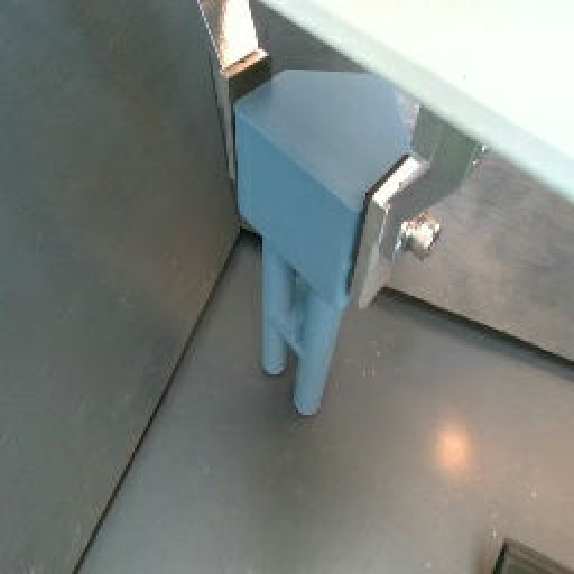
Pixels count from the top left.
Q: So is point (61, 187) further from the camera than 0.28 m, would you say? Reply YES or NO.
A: NO
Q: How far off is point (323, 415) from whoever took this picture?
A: about 0.238 m
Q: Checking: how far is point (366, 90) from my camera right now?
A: about 0.152 m
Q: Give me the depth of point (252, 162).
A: about 0.145 m
